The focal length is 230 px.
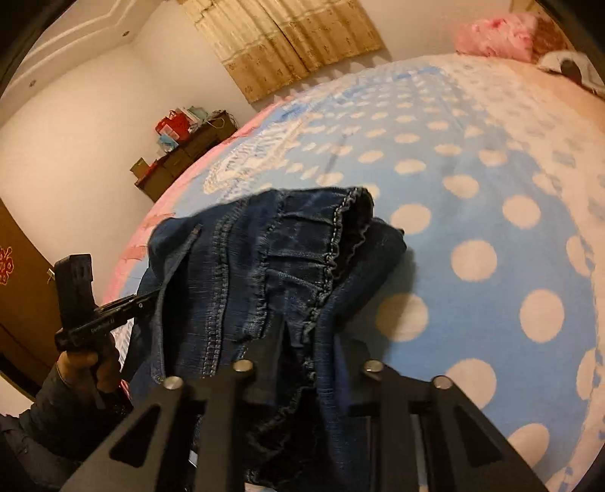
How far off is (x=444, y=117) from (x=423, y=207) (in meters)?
0.20

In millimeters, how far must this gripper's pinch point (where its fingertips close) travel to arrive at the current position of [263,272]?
39

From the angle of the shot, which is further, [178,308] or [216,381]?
[178,308]

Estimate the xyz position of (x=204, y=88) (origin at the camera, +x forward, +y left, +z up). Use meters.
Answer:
(1.978, 1.171, 2.009)

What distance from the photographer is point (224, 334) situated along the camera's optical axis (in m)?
0.13

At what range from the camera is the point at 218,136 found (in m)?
2.13

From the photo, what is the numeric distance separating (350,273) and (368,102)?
0.46 meters

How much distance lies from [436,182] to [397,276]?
9.9 cm

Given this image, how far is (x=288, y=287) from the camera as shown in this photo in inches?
4.91

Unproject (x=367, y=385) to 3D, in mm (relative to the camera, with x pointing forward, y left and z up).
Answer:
(68, -21, -42)

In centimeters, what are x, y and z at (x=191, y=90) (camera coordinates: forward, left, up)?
(200.6, 136.4, 205.8)

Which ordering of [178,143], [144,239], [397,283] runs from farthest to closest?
[178,143] → [144,239] → [397,283]

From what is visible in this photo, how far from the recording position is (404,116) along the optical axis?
283 mm

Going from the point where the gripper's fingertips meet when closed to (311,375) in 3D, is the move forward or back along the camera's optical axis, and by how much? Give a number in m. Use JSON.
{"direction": "back", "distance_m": 0.031}

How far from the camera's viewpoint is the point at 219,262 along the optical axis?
5.93 inches

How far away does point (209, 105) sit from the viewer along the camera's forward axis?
2170 mm

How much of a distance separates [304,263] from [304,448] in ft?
0.32

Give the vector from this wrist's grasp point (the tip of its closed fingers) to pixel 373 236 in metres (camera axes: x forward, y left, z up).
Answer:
(0.002, -0.039, 0.051)

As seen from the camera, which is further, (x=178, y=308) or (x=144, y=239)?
(x=144, y=239)

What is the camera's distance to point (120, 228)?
174.2 centimetres

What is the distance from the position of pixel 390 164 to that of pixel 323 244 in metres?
0.15

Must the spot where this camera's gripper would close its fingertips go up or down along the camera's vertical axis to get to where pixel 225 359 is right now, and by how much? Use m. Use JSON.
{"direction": "down", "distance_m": 0.022}

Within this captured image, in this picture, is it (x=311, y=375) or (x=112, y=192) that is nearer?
(x=311, y=375)

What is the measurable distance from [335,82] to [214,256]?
1.16 metres

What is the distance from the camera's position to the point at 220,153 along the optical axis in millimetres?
725

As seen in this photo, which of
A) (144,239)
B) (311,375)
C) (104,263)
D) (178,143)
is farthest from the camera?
(178,143)

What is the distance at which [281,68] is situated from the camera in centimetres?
163.7
